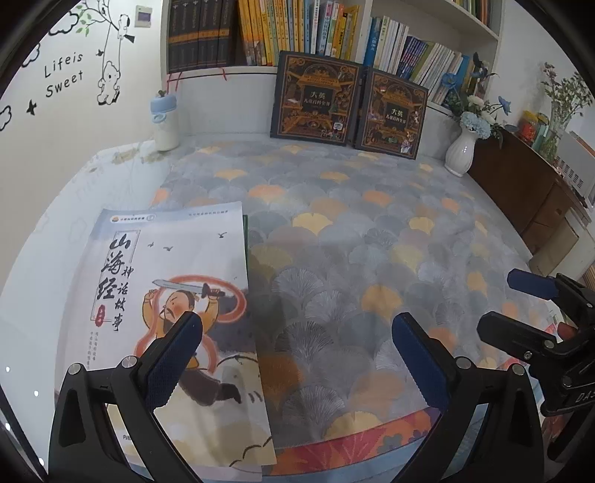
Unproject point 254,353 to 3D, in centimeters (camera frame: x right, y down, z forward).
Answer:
(-2.5, 6.4, 12.6)

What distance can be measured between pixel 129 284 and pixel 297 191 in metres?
0.28

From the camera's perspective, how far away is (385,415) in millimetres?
148

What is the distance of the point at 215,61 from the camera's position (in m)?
0.39

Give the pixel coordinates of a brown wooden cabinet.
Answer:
(521, 186)

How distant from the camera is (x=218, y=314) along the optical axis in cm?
14.1

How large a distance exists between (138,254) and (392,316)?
0.845 feet

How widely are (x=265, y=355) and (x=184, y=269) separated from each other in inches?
3.96

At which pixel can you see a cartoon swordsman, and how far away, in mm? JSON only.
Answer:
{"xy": [175, 297], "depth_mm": 145}

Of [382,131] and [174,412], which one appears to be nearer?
[174,412]

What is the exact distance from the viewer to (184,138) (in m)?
0.50

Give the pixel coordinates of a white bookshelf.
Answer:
[491,37]

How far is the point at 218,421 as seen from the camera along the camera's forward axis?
0.09 metres

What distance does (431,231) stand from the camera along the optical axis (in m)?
0.33

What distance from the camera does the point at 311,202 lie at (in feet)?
1.11

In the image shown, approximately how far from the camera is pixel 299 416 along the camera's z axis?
147 millimetres

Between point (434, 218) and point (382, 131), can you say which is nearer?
point (434, 218)

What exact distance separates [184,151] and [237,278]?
1.426 ft

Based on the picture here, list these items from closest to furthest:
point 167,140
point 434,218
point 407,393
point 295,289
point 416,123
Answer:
point 407,393 < point 295,289 < point 434,218 < point 167,140 < point 416,123

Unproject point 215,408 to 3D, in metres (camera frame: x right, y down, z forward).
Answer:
(-0.044, 0.090, 0.099)
